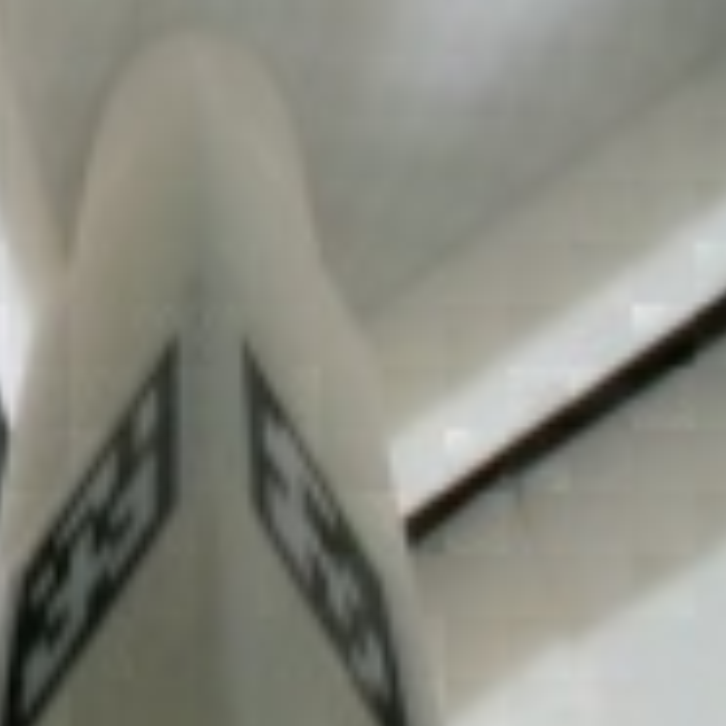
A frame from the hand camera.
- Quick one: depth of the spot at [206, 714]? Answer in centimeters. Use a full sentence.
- In this image, the depth of the spot at [206, 714] is roughly 7 centimeters.
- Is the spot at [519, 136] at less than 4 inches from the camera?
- nope
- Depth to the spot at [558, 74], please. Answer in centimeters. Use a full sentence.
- The spot at [558, 74] appears at a camera distance of 19 centimeters.
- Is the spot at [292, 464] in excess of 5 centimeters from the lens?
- yep
